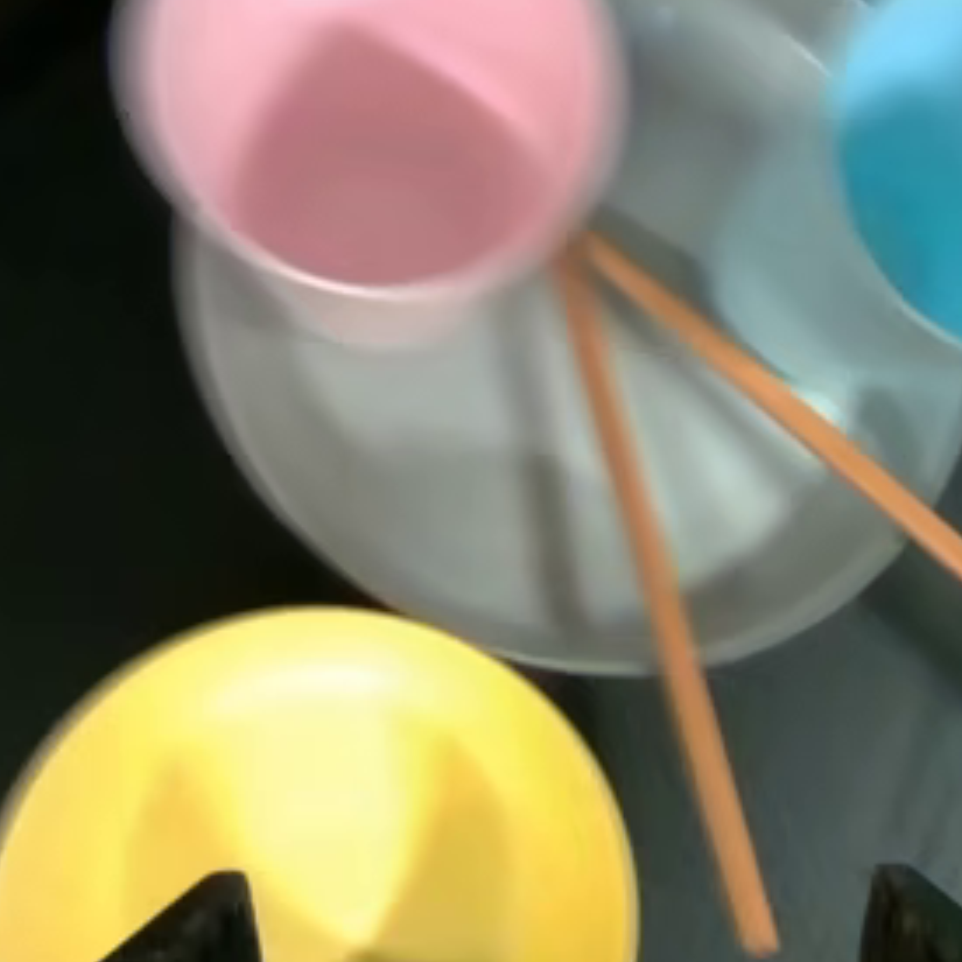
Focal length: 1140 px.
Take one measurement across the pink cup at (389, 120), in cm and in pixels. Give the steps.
Physical size: about 7.8 cm
Edge pixels: (127, 120), (617, 120)
Size in the image = 617 - 127 = 490 px
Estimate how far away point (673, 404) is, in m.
0.280
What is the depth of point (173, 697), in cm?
22.2
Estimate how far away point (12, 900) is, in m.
0.203
